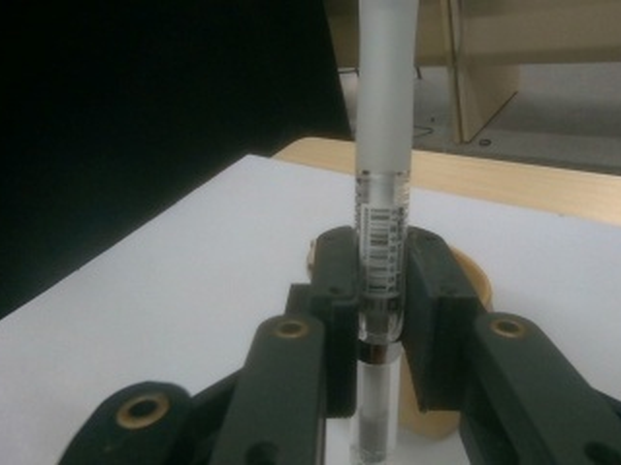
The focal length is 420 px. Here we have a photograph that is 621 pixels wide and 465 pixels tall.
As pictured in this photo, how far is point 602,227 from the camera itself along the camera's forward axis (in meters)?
0.291

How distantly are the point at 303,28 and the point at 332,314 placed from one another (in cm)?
131.9

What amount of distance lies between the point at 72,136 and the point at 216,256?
65.8 cm

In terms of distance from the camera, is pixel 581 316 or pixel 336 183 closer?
pixel 581 316

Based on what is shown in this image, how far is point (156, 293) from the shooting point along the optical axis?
383 millimetres

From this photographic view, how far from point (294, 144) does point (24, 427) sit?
1.455ft

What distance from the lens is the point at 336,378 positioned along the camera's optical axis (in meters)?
0.076

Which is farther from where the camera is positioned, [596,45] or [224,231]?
[596,45]

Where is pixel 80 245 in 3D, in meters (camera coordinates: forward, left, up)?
(0.927, 0.488, -0.027)

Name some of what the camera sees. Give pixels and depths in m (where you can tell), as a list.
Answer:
- cup (472, 281)
- pen (385, 194): 0.085 m

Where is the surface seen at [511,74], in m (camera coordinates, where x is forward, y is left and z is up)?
(1.935, -0.955, 0.751)

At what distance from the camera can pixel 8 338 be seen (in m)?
0.394

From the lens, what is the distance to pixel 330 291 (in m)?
0.077

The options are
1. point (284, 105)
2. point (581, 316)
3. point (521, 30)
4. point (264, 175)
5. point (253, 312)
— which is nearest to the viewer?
point (581, 316)

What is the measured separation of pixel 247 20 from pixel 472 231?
101.1cm

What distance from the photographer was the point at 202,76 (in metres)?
1.056

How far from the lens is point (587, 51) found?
1.335 m

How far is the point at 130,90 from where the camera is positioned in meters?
0.946
